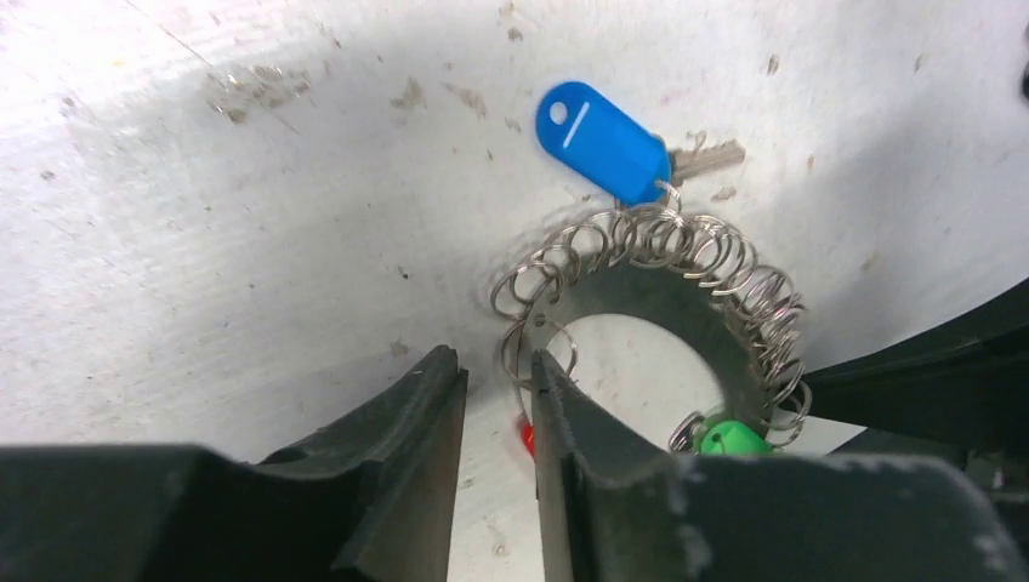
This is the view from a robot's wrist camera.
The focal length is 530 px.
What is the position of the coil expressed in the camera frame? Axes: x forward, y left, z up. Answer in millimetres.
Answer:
(173, -48, 20)
